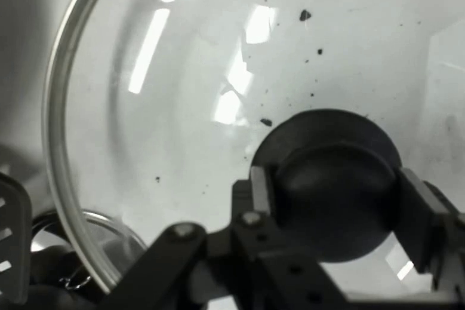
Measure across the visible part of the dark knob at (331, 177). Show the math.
Actual size: about 5.9 cm
Opposite edges: (307, 110), (360, 257)
Size in pixels = sqrt((360 - 307)^2 + (257 - 110)^2) = 156 px
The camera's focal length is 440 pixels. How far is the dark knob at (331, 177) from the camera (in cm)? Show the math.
Depth = focal length * actual size / size in pixels = 440 * 5.9 / 156 = 16.6 cm
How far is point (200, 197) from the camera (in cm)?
26.8
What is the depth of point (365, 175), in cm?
14.8
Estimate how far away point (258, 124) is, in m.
0.248
